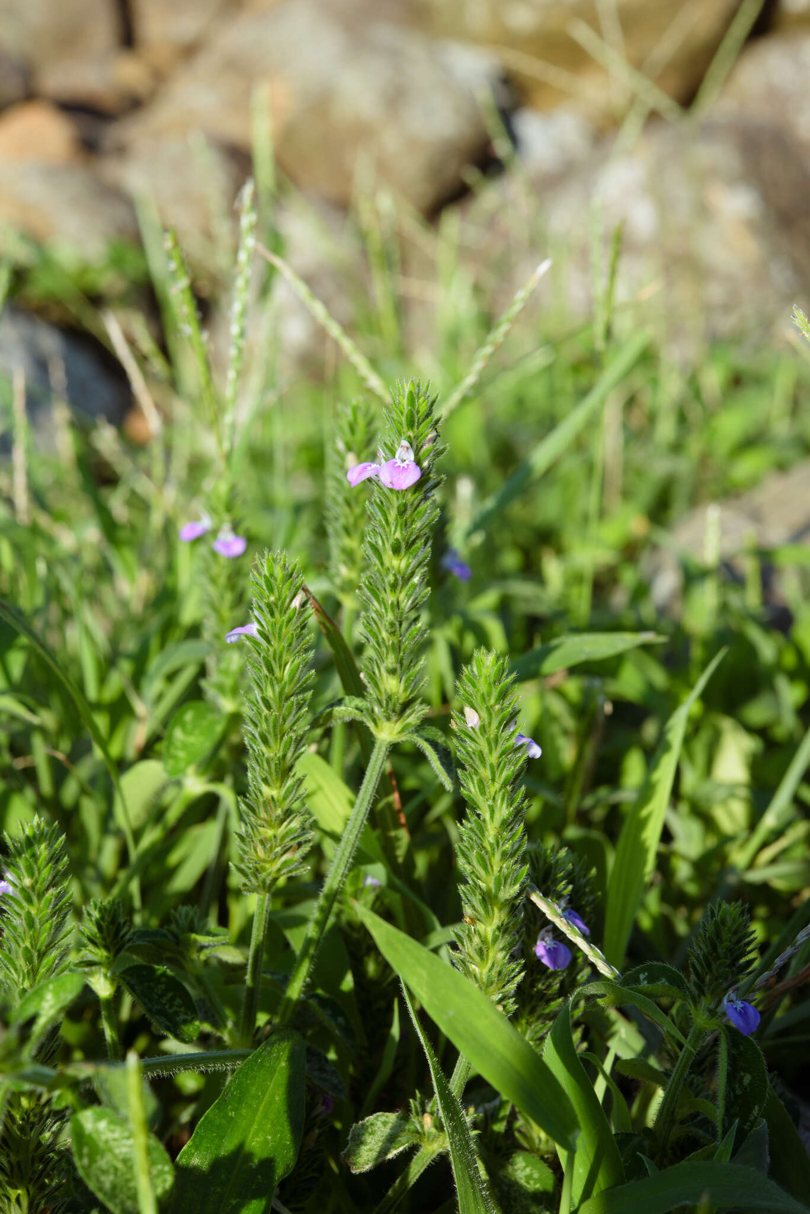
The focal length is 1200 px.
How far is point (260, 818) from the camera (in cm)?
16.2
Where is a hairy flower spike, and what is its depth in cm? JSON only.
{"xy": [489, 828], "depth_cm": 15.5}
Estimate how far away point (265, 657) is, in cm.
15.7
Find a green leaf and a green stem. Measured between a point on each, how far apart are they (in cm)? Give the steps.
Green leaf: pixel (646, 829), depth ~ 21.0 cm
Green stem: pixel (333, 881), depth ~ 17.0 cm
Gap in the image plane ~ 5.2 cm
Depth gap = 21.0 - 17.0 = 4.0 cm
Distance = sqrt(gap in the image plane**2 + depth gap**2) = sqrt(5.2**2 + 4.0**2) = 6.6 cm
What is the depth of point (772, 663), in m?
0.301
